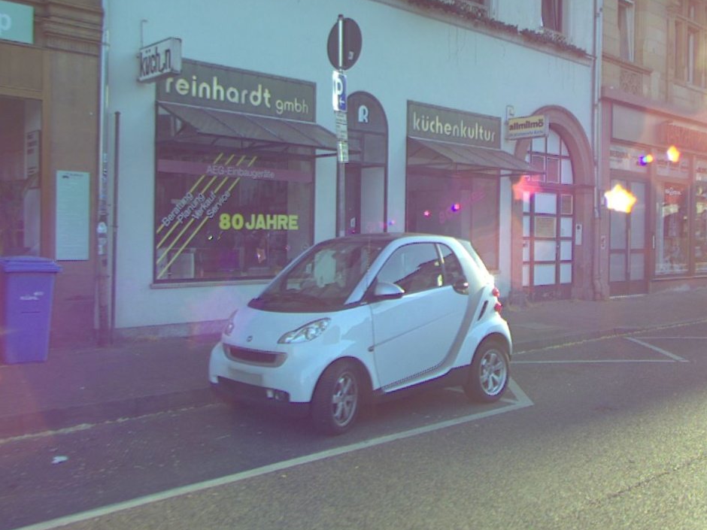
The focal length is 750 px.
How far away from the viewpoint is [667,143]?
754 inches

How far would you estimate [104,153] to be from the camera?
28.6 feet

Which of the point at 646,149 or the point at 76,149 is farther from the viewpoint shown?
the point at 646,149

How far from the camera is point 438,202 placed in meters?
15.3

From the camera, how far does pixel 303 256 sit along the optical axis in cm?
712

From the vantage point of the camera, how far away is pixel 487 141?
46.1ft

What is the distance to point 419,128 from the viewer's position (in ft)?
41.9

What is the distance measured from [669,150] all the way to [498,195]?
749 centimetres

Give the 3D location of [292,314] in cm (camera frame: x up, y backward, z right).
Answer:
(-39, -610, -50)

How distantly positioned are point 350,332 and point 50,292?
11.9 ft

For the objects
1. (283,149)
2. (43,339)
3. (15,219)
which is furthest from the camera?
(283,149)

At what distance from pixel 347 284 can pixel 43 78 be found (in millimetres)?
4577

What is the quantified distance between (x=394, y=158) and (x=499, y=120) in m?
3.02

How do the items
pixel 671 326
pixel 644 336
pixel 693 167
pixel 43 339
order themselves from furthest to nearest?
pixel 693 167 > pixel 671 326 > pixel 644 336 > pixel 43 339

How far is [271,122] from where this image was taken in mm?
9981

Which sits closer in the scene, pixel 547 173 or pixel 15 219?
pixel 15 219

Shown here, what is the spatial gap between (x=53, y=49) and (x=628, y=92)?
43.9 ft

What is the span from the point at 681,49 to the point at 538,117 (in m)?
8.53

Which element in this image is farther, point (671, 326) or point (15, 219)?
point (671, 326)

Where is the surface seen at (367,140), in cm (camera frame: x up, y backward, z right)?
(204, -1259, 22)

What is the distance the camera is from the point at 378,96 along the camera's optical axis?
39.3 ft

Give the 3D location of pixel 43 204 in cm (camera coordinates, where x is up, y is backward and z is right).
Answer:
(66, -829, -353)

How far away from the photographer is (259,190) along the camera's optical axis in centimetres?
1737
